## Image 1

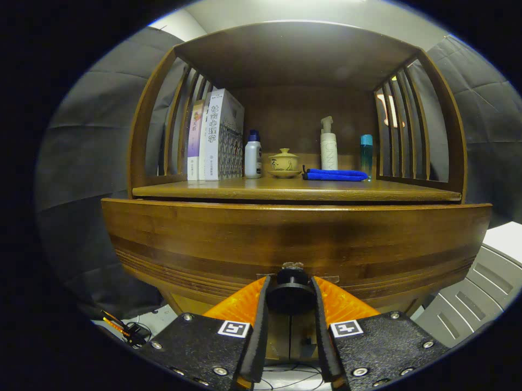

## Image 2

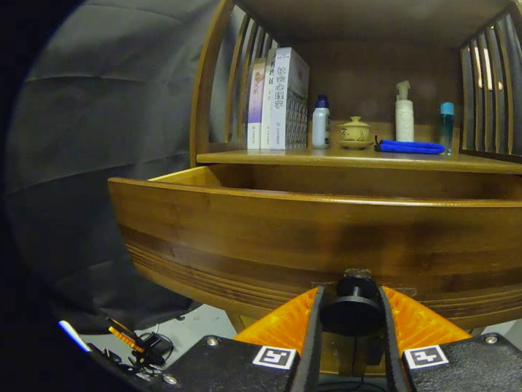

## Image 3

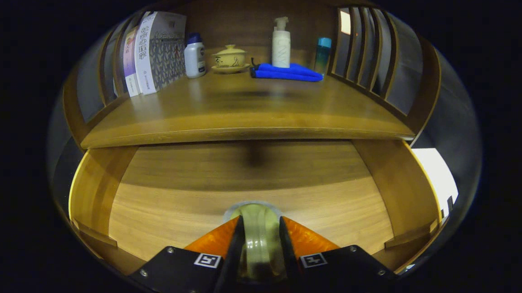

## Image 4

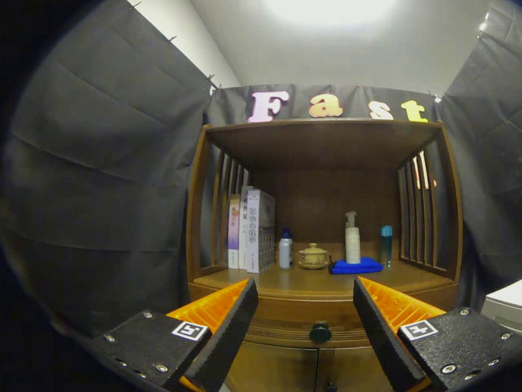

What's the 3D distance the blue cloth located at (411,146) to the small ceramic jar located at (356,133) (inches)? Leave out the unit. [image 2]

4.9

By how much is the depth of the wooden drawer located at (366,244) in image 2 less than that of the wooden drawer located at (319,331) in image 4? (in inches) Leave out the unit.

4.2

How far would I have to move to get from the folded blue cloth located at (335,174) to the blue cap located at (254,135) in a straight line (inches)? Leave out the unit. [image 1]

8.8

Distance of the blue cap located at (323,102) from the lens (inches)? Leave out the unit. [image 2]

18.9

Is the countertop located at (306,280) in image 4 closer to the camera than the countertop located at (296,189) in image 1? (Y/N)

N.

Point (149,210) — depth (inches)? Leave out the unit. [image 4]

36.1

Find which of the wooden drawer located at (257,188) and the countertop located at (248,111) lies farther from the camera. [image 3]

wooden drawer

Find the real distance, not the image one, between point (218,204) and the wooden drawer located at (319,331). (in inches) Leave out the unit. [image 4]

15.8

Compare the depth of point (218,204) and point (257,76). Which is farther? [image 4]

point (257,76)

